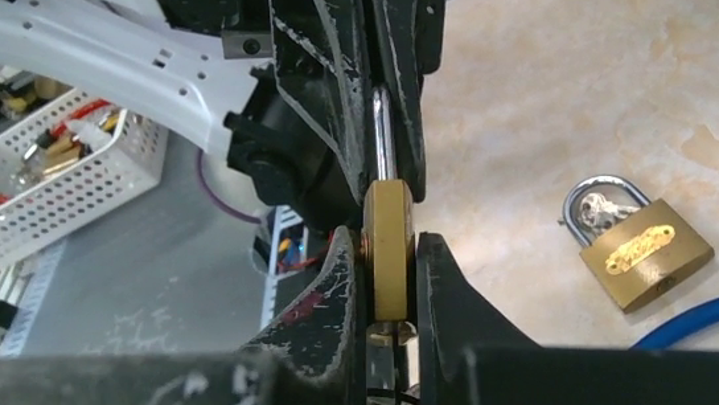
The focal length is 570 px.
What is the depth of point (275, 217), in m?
0.570
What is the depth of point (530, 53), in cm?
54.9
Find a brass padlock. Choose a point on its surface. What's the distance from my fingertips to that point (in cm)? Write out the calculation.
Where the fingertips would meet: pixel (405, 243), depth ≈ 14.9 cm
Brass padlock: pixel (648, 252), depth ≈ 35.7 cm
Ahead = object depth − fingertip depth = 35.7 − 14.9 = 20.8 cm
Right of the fingertips ≈ 14.7 cm
Down from the fingertips ≈ 3.5 cm
Distance = √(ahead² + right² + down²) = √(20.8² + 14.7² + 3.5²) = 25.7 cm
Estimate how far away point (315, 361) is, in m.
0.070
